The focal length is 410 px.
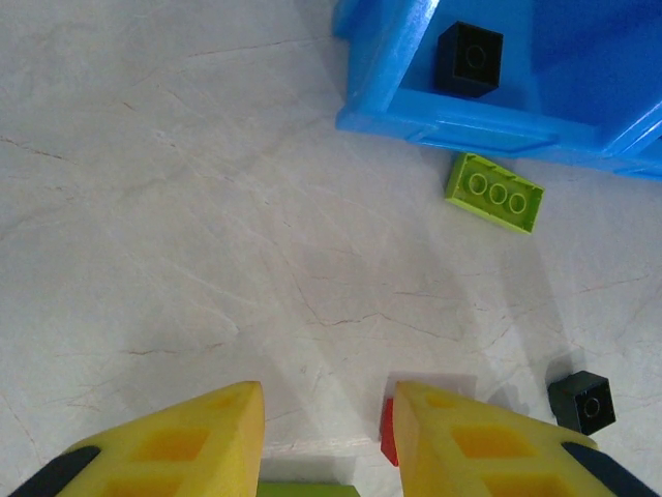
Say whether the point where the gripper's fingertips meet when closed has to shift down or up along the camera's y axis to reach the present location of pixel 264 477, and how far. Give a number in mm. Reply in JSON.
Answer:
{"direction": "down", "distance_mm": 91}

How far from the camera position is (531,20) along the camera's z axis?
0.872 ft

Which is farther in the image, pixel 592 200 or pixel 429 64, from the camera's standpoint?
pixel 592 200

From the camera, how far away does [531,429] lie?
0.221ft

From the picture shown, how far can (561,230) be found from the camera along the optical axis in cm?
28.3

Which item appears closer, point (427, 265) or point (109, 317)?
point (109, 317)

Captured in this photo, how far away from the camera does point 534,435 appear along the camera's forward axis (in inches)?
2.55

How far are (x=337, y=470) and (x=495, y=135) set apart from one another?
0.21 metres

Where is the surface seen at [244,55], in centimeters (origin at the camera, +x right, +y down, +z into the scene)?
(-4.3, -10.4, 21.6)

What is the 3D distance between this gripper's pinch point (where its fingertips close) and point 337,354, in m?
0.15

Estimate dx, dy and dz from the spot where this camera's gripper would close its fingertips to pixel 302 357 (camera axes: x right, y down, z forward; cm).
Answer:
(-1.4, 2.6, 13.7)

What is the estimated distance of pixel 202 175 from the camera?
0.21 m

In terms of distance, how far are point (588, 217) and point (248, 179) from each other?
0.793 ft

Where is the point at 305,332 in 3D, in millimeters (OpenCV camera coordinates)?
(-11, 47, 230)

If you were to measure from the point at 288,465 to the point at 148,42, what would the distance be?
0.778ft

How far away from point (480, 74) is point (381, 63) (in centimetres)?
10.0

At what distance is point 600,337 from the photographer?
0.30 m

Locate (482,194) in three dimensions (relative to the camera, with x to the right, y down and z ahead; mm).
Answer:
(99, -35, 254)

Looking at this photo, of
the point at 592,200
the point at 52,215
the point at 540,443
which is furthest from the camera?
the point at 592,200

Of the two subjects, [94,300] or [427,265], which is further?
[427,265]

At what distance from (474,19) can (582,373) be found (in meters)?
0.25

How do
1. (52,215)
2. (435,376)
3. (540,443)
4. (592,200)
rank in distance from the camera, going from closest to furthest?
(540,443)
(52,215)
(435,376)
(592,200)

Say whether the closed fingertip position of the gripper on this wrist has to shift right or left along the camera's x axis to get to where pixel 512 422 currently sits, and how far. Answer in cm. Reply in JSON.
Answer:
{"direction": "right", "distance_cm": 3.1}

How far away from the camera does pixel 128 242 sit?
20.2 cm

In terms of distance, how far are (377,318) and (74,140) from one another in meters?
0.18

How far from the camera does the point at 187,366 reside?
21.1 cm

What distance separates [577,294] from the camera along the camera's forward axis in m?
0.29
